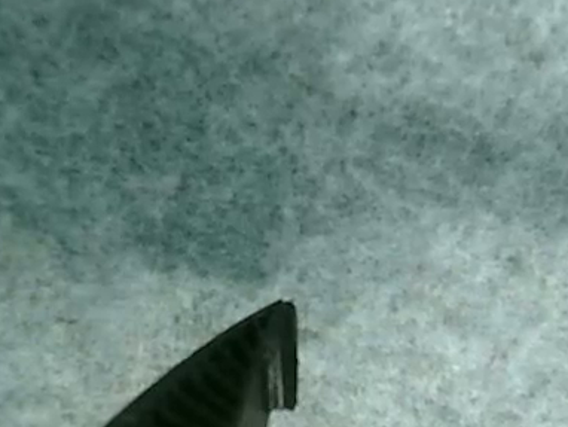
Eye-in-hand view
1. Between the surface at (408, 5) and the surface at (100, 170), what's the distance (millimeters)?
Roughly 62 millimeters.
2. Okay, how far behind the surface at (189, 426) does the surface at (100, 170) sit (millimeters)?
Roughly 30 millimeters.
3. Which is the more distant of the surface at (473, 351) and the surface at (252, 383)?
The surface at (473, 351).
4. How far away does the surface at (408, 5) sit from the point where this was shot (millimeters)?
Roughly 112 millimeters.
